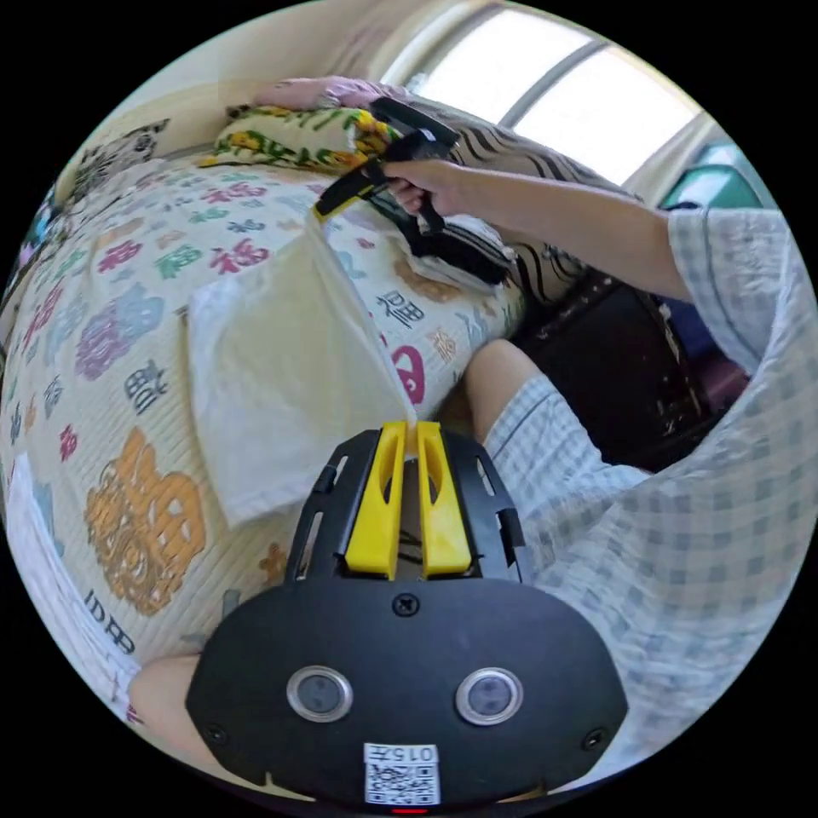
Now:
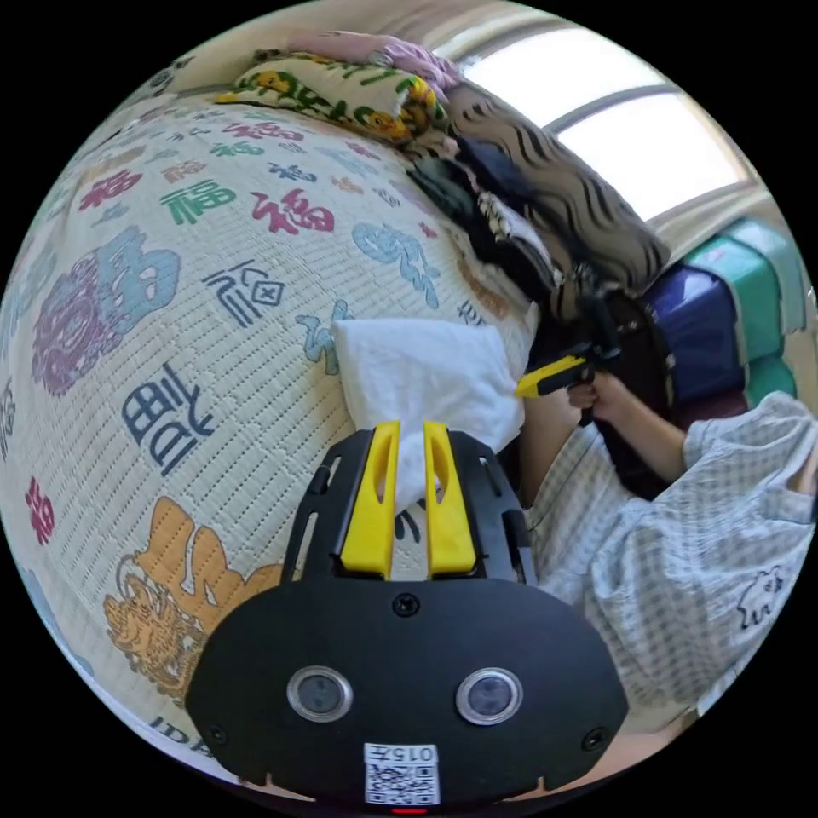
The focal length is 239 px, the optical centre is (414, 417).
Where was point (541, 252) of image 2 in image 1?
[476, 232]
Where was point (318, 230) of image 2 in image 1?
[254, 265]
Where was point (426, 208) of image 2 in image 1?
[373, 225]
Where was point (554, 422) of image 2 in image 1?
[499, 391]
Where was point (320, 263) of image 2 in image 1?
[250, 288]
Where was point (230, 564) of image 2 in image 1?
[158, 465]
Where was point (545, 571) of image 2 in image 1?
hidden
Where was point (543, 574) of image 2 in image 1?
hidden
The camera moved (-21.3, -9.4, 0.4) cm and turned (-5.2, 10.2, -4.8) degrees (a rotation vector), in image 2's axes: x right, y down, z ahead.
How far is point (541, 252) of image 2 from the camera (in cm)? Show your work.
Same point in image 1: (476, 232)
Lens distortion: too large to triangulate
Depth by eye ≈ 48.0 cm
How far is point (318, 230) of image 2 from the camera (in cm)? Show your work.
Same point in image 1: (254, 265)
Lens distortion: too large to triangulate
Depth by eye ≈ 26.7 cm
